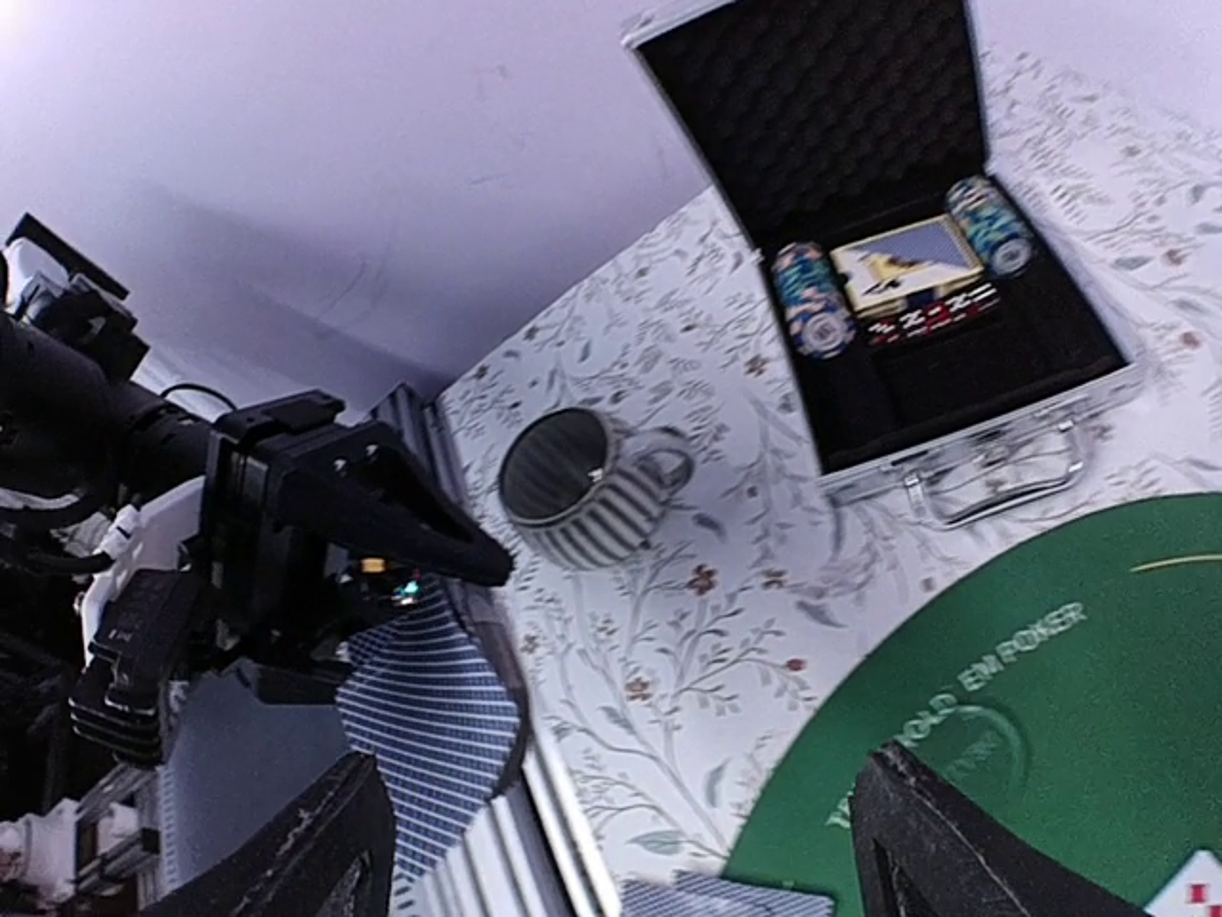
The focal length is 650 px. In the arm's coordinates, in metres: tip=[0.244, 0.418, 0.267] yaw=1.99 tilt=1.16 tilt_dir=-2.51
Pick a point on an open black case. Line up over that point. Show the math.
Open black case: at (898, 268)
Spot straight below the gripper: (854, 836)
Offset right in the picture ≈ 0.113 m
Offset up in the picture ≈ 0.325 m
Picture right, in the arm's axes = (cos(yaw), sin(yaw)) = (cos(1.99), sin(1.99)) = (-0.407, 0.913)
Picture up, in the arm's axes = (-sin(yaw), cos(yaw)) = (-0.913, -0.407)
Move = offset right × picture right + offset up × picture up = 0.113 × (-0.407, 0.913) + 0.325 × (-0.913, -0.407) = (-0.343, -0.029) m
New position = tip + move = (0.244, 0.418) + (-0.343, -0.029) = (-0.099, 0.389) m
Distance to move = √((-0.343)² + (-0.029)²) = 0.344 m
Lined up before the move (within 0.02 m)? 0.344 ≥ 0.02, so no
